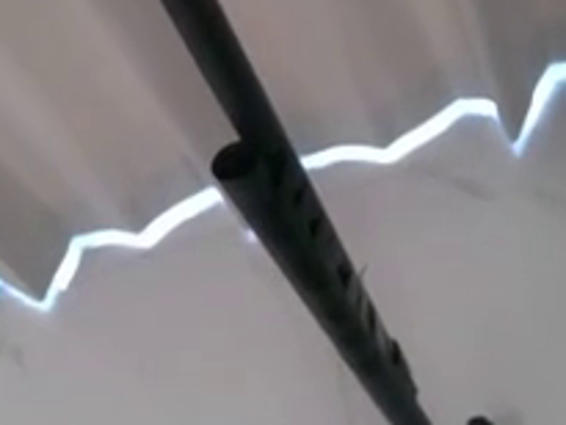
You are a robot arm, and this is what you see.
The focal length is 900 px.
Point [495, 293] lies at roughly 116.6 cm from the camera.
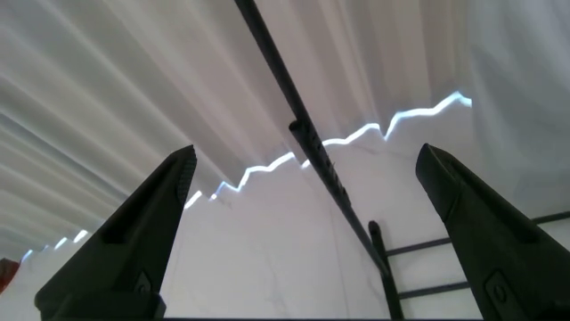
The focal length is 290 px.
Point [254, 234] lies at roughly 130.2 cm from the camera.
